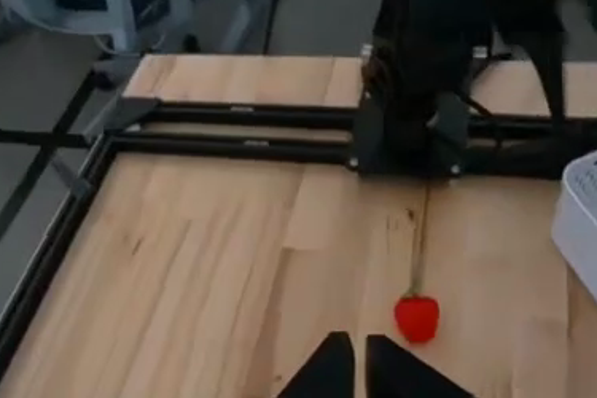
Is the red strawberry at x=419, y=312 positioned less than 650 millimetres from the arm's fingertips? True or false? true
